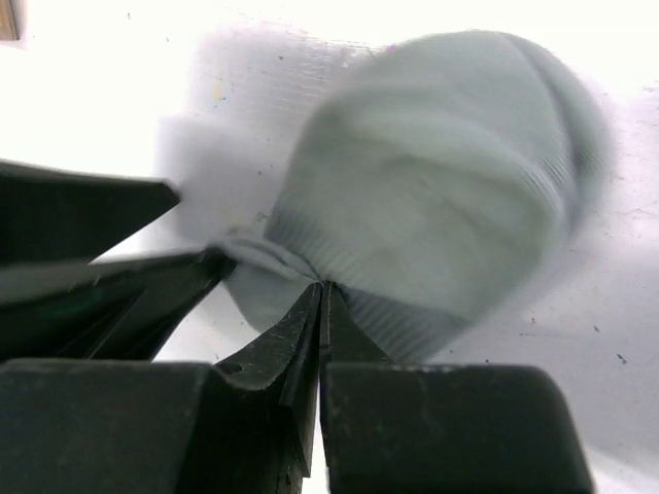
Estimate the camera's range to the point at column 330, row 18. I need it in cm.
12.0
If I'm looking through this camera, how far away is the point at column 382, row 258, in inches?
5.1
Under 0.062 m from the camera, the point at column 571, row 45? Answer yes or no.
No.
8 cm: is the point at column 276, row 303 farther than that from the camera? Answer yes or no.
Yes.
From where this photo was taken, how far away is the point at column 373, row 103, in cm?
11.7
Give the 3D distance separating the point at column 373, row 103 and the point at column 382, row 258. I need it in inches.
1.9
